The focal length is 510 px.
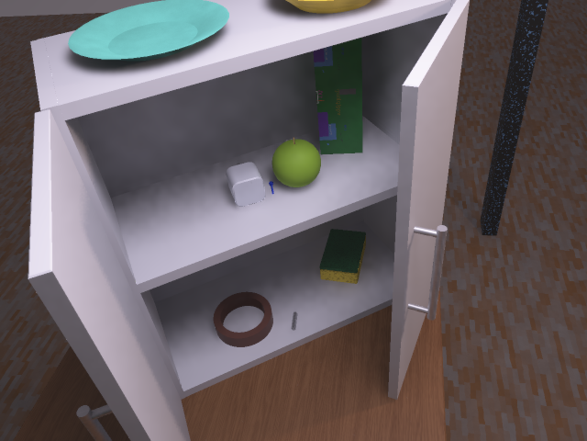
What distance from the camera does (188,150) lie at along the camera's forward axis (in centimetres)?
78.8

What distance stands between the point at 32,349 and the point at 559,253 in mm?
2280

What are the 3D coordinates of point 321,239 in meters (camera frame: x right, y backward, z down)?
(0.056, -1.024, 0.038)

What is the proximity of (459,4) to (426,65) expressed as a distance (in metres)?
0.165

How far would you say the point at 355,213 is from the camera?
103.0 cm

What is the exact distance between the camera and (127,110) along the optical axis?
712 mm

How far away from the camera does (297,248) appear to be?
1010 millimetres

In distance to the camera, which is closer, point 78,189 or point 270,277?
point 78,189

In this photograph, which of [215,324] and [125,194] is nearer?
[125,194]

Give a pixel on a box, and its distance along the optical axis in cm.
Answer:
[339, 96], 74.4 cm

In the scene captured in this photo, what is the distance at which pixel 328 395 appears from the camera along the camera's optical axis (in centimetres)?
77.9

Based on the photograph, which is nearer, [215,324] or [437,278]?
[437,278]

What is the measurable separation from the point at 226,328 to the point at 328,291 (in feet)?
0.646

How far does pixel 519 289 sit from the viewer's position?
6.841 ft

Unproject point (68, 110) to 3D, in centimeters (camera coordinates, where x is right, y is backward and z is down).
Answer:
(-21.2, -47.8, -10.3)

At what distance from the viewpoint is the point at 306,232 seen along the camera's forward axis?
1002 mm

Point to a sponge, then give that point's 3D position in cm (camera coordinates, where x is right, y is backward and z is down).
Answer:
(343,255), at (9.2, -93.4, 6.5)

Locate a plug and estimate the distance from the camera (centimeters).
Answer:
(246, 184), 70.6 centimeters

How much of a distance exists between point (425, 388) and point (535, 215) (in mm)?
1917

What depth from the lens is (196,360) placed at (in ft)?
2.729
